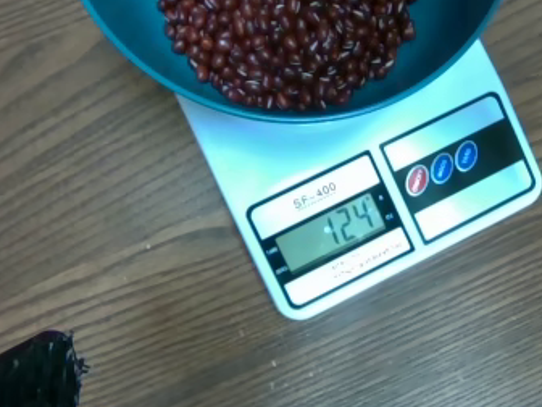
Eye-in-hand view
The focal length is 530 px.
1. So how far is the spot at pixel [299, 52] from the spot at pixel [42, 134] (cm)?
Approximately 14.7 centimeters
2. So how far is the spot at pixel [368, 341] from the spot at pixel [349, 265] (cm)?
Approximately 4.5 centimeters
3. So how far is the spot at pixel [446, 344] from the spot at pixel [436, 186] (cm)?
Approximately 8.4 centimeters
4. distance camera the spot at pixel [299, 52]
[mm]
Approximately 220 millimeters
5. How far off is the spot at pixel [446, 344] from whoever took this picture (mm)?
Approximately 271 millimeters
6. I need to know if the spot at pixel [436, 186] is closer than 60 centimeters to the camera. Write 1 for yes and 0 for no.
1
